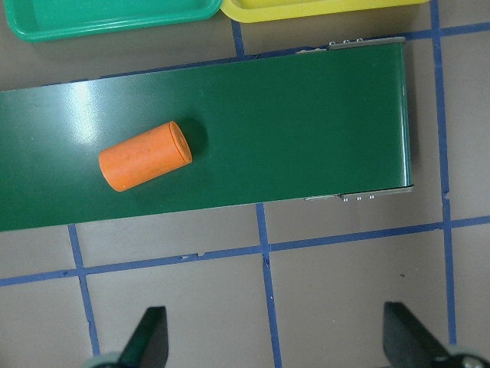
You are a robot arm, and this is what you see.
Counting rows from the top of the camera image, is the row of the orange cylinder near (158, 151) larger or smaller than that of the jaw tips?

smaller

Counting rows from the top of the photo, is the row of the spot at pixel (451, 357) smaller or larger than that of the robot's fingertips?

larger

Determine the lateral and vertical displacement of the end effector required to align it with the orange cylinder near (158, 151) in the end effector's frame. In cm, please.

left 10.0 and up 6.8

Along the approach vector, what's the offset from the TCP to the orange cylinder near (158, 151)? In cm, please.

20.4

